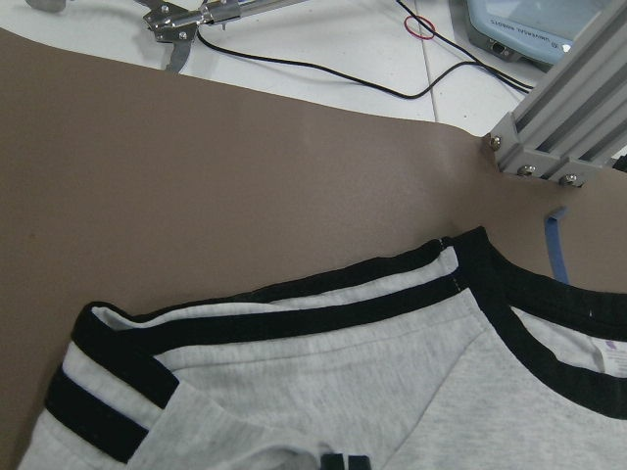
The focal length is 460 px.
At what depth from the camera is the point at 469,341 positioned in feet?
0.765

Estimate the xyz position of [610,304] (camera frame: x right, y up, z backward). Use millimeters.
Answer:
(178, -40, -272)

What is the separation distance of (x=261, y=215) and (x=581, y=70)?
179 mm

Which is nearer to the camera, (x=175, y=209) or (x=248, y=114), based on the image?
(x=175, y=209)

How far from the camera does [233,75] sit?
43.9 cm

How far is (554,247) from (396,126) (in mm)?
126

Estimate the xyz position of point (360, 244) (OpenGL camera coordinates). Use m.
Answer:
(0.025, -0.004, -0.247)

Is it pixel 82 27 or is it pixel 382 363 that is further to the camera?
pixel 82 27

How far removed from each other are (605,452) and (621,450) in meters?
0.010

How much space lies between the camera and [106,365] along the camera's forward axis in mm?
180

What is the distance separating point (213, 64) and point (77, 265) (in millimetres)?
298

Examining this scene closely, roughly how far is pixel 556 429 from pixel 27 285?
0.823ft

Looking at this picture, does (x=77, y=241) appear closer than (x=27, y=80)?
Yes

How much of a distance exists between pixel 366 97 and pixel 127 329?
0.365 m

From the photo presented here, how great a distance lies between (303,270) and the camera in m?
0.229

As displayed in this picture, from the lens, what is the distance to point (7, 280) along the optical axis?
0.189 metres

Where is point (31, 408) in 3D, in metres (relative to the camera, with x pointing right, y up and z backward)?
(-0.105, -0.064, -0.169)

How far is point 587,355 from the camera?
0.247 metres

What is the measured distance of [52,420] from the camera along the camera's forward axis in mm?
168

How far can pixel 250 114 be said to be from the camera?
275mm

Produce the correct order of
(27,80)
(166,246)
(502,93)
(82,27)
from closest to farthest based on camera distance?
(166,246) < (27,80) < (82,27) < (502,93)

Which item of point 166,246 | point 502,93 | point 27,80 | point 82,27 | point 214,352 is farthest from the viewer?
point 502,93

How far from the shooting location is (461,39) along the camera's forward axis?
0.583 m
